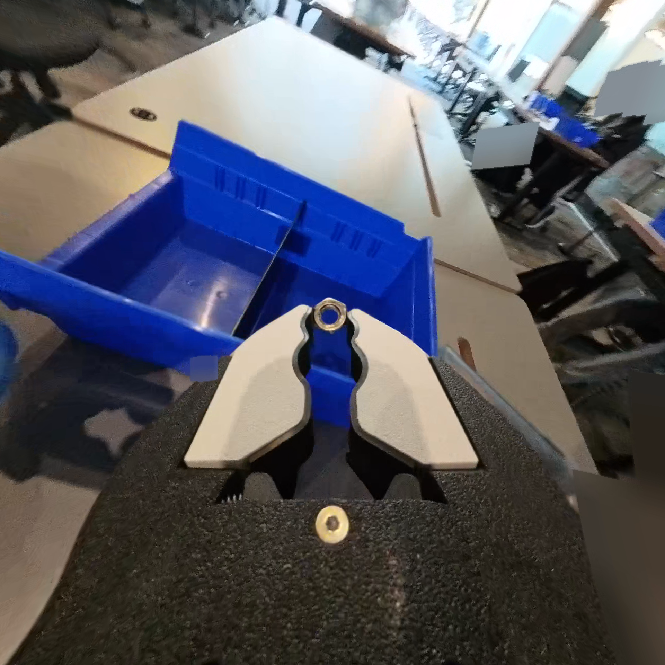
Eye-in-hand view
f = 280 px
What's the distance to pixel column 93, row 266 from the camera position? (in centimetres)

22.8 cm.

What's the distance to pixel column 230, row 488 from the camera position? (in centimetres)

5.9 cm.

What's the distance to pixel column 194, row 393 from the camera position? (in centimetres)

8.0 cm.

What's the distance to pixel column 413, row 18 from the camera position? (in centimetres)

420.6 cm.

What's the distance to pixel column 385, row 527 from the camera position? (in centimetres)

4.8 cm.

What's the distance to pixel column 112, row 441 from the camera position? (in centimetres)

19.8 cm.

